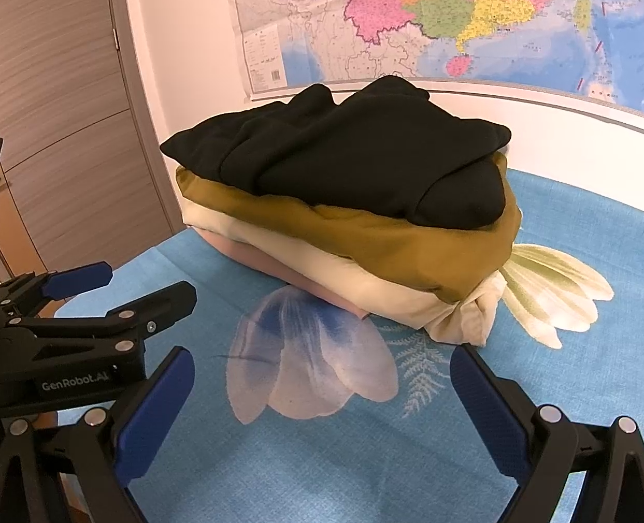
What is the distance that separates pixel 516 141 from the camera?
1.059ft

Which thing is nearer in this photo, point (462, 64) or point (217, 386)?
point (217, 386)

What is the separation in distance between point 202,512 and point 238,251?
254mm

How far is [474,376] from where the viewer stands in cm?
9.0

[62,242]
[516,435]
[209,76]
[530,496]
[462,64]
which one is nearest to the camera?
[530,496]

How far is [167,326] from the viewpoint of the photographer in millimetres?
132

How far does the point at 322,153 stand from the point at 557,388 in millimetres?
248

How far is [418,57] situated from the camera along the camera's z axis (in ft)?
1.161

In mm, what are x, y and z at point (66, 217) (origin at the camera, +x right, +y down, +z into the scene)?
(-1015, -173, 959)

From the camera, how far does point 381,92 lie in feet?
1.054

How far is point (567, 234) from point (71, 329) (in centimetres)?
42.5

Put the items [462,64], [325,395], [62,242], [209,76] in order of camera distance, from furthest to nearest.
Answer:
[62,242]
[209,76]
[462,64]
[325,395]

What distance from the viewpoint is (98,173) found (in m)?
1.022

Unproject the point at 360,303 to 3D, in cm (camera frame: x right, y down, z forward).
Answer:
(2.9, 3.1, 23.2)

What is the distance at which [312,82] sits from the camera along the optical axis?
515 millimetres

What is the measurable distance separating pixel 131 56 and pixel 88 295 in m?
1.196

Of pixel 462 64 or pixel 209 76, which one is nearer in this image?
pixel 462 64

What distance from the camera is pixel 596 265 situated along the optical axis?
23.3 cm

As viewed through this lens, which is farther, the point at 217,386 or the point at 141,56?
the point at 141,56

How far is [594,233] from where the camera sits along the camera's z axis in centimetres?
27.1

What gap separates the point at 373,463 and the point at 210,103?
0.957 meters

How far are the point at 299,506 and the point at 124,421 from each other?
12.4 cm

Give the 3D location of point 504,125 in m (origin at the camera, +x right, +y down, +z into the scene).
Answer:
(0.227, -0.170, 0.324)
